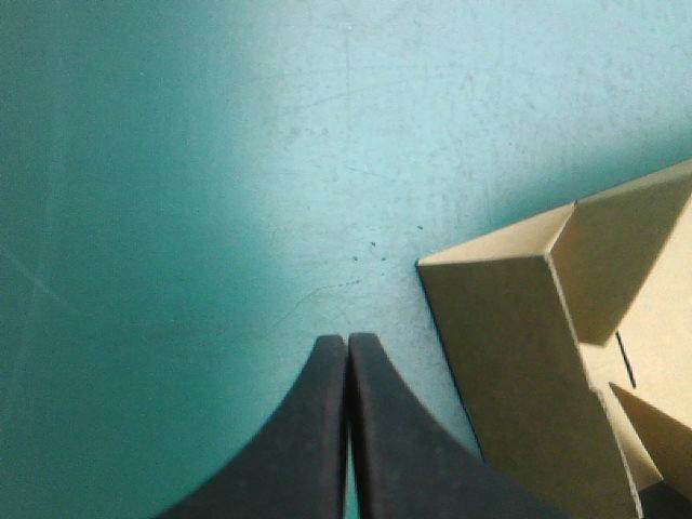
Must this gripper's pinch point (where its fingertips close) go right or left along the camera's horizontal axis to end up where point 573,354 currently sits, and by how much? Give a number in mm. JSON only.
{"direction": "right", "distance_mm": 89}

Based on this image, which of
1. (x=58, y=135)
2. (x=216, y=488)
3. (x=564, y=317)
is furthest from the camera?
(x=58, y=135)

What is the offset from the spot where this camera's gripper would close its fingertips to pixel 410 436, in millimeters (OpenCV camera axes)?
(8, -3, -44)

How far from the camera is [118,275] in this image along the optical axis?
291 millimetres

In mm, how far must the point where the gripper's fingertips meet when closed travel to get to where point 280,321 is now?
189

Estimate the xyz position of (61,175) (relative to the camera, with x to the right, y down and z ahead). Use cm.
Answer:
(-14.9, -3.0, 28.7)

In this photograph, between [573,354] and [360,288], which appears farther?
[360,288]

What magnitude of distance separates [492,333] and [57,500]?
0.24m

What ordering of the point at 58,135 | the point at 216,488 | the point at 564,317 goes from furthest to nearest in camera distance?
1. the point at 58,135
2. the point at 564,317
3. the point at 216,488

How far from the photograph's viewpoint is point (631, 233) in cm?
25.7

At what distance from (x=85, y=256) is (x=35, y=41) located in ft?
0.38

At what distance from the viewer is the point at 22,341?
28.3 cm

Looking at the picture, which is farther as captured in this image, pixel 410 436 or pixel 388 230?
pixel 388 230

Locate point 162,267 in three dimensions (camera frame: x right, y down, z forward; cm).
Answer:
(-9.8, 1.9, 29.4)

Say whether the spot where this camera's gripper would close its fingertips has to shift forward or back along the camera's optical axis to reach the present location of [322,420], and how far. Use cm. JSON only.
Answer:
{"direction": "back", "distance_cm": 3.8}

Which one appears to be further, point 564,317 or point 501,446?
point 501,446

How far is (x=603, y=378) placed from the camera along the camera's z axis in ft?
1.09

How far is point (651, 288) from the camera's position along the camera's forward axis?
0.34m

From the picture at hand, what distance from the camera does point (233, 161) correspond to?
0.987 feet

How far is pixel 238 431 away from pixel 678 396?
10.74 inches

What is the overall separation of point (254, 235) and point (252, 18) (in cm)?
12.2

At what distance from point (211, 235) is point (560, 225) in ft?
0.64

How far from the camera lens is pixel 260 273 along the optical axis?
30.3 cm

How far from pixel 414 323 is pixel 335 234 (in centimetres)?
7.1

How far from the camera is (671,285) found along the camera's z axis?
34.0cm

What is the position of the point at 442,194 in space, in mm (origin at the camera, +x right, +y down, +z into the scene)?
(60, -23, 320)

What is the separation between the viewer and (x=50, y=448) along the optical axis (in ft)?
0.93
